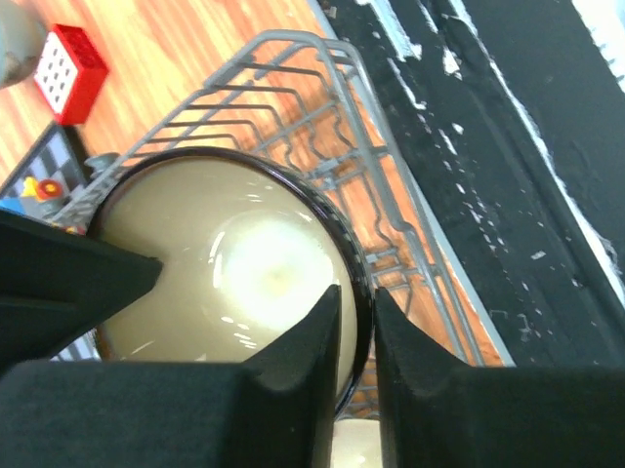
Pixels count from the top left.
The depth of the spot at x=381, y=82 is 31.8 centimeters.
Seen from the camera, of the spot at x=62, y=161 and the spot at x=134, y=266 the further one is the spot at x=62, y=161.
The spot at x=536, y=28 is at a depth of 24.3 centimeters.
